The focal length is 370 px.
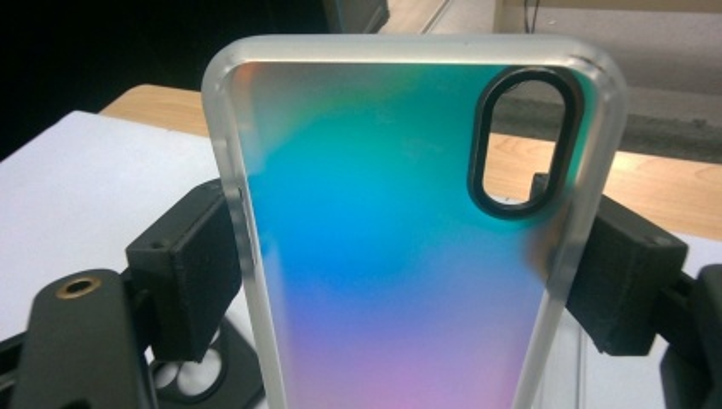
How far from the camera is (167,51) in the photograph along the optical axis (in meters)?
1.329

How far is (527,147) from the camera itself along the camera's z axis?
37.0cm

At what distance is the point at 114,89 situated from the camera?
3.979 feet

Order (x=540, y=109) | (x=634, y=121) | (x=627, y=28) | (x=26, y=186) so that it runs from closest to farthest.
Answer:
(x=26, y=186) < (x=634, y=121) < (x=540, y=109) < (x=627, y=28)

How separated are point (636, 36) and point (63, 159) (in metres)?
2.044

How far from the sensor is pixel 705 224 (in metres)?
0.287

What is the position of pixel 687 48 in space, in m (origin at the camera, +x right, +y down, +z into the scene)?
(1.304, -0.621, 1.470)

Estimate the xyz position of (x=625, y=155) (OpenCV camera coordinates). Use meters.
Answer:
(0.246, -0.045, 0.340)

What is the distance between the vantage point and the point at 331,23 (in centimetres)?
147.4

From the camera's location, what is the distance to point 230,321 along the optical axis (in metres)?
0.275

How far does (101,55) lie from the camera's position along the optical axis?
1146 mm

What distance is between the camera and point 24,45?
96.7 cm

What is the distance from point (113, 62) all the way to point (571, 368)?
4.747ft

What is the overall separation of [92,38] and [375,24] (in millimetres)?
1307

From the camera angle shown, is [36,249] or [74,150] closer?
[36,249]

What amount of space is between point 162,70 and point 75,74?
0.304 meters

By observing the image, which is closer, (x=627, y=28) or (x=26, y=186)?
(x=26, y=186)

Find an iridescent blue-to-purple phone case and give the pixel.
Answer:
(401, 256)
